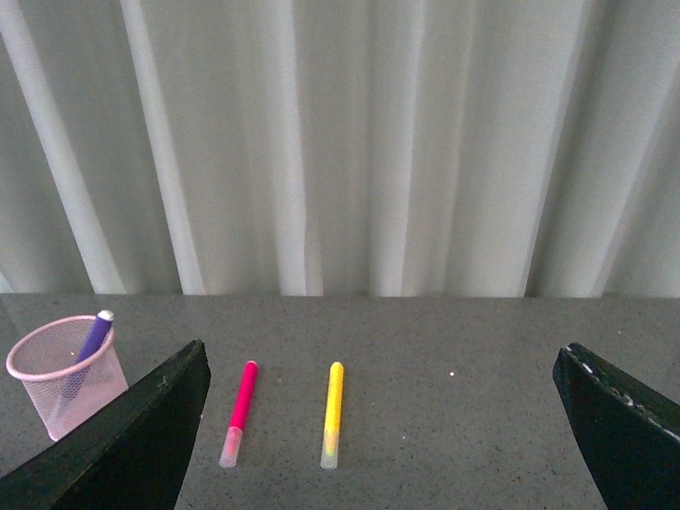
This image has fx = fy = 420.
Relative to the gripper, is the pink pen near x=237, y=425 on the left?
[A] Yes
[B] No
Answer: A
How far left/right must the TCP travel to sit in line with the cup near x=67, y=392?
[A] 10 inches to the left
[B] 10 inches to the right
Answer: A
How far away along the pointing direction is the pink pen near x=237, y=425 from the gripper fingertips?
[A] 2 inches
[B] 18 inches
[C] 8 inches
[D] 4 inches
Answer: C
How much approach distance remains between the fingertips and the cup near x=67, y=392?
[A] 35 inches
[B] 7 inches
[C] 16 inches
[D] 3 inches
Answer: B
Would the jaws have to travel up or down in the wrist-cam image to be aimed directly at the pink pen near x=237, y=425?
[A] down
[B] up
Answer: A
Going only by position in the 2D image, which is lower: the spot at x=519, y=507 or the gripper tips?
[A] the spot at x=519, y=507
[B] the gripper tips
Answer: A
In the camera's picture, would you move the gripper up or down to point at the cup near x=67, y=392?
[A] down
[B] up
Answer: A
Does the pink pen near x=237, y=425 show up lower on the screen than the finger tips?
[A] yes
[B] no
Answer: A
